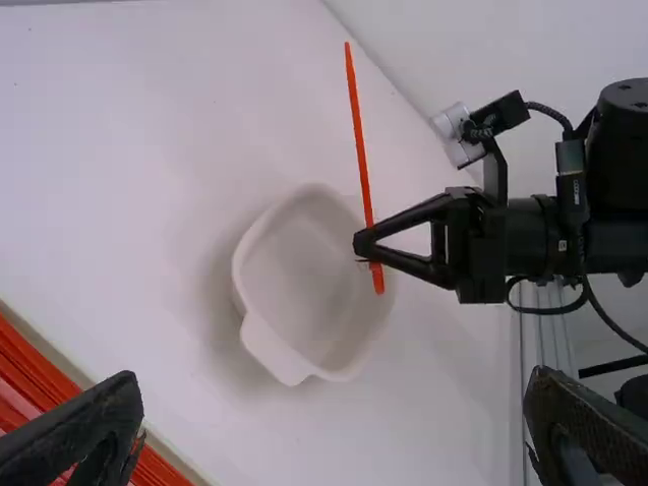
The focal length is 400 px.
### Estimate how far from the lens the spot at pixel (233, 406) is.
27.9 centimetres

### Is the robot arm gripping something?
Yes, a thin stick.

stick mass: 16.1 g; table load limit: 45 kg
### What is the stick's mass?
The stick's mass is 16.1 g.

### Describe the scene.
A black robot gripper reaches in from the right, holding a thin stick above a dish on a pale table. Dark gripper fingers show at both lower corners, and there are ridged strips along the lower left edge. Cables run along the robot arm on the right.

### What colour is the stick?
Orange-red.

